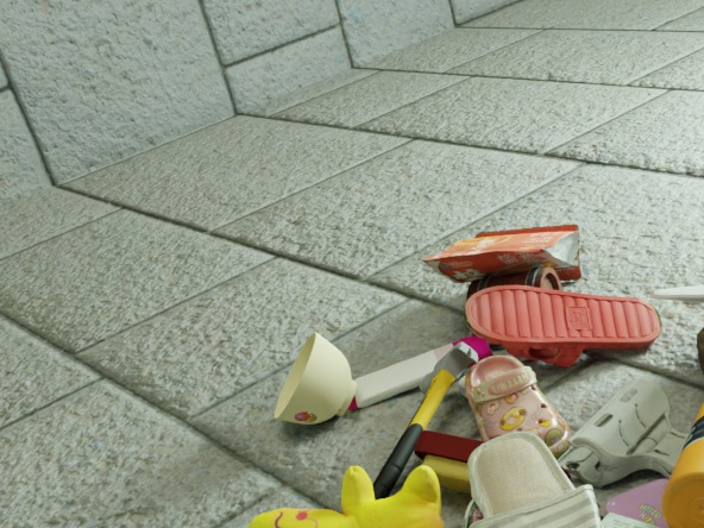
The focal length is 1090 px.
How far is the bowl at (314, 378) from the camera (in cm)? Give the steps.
Edge pixels: (321, 335), (284, 422)
Real size ≈ 11.8 cm
Apparent size = sqrt((321 - 284)^2 + (422 - 335)^2) = 95 px
Distance = focal length * real size / apparent size = 1090 * 11.8 / 95 = 135.4 cm
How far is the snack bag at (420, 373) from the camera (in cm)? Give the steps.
Edge pixels: (350, 403), (491, 350)
Real size ≈ 19.4 cm
Apparent size = sqrt((491 - 350)^2 + (403 - 350)^2) = 151 px
Distance = focal length * real size / apparent size = 1090 * 19.4 / 151 = 140.0 cm
